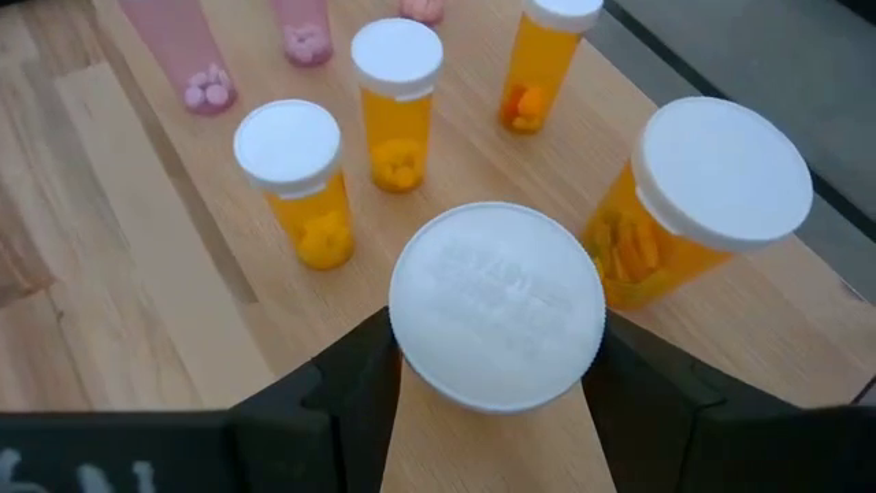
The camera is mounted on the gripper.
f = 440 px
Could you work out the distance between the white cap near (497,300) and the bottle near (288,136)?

0.067 m

